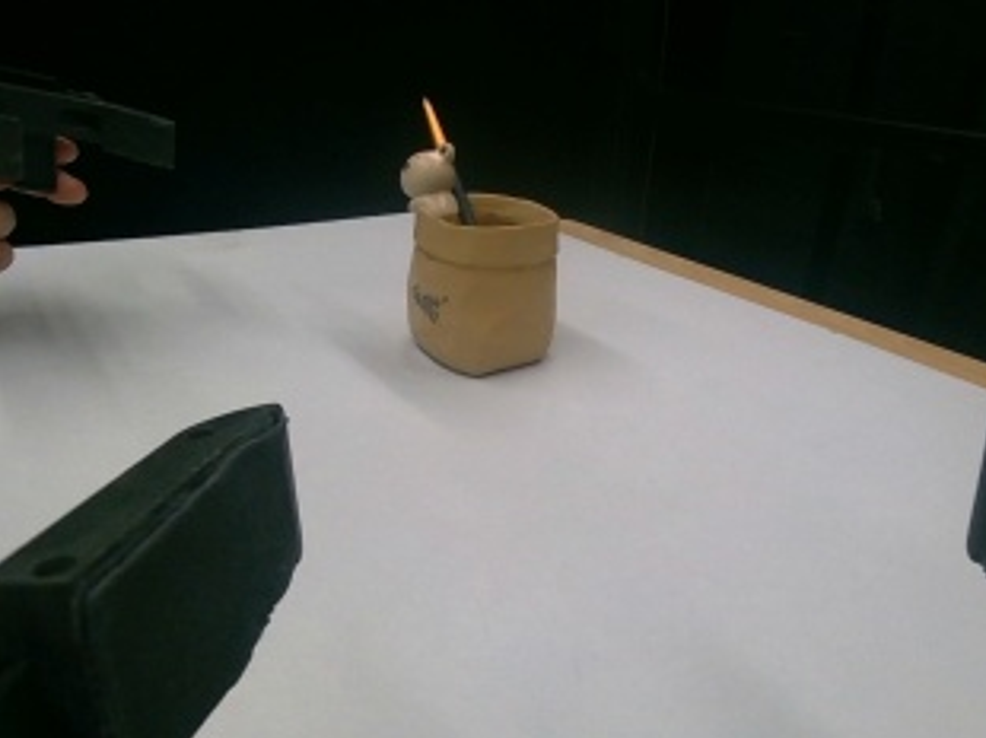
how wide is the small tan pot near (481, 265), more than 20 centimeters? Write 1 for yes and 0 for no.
0
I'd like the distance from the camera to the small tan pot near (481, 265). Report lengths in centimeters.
32.8 centimeters.
